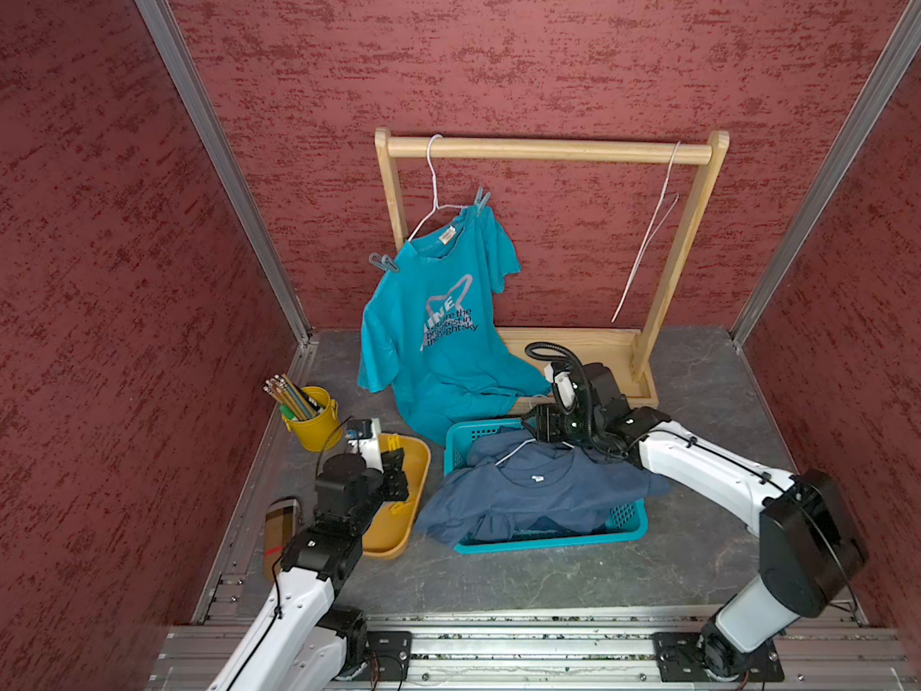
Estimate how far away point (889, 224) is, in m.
0.793
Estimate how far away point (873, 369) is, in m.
0.832
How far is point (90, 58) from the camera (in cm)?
61.7
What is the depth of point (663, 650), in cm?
75.7
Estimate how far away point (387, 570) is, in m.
0.842
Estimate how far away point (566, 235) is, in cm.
102.6
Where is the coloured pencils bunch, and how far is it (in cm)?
(296, 403), 92.6 cm
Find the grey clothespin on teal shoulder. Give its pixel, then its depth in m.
(385, 262), 0.709 m
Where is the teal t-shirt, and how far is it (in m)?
(434, 333), 0.993 m
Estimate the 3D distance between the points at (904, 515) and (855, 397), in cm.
21.9
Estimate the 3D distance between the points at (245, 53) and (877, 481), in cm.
132.3
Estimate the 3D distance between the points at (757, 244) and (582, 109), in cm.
53.3
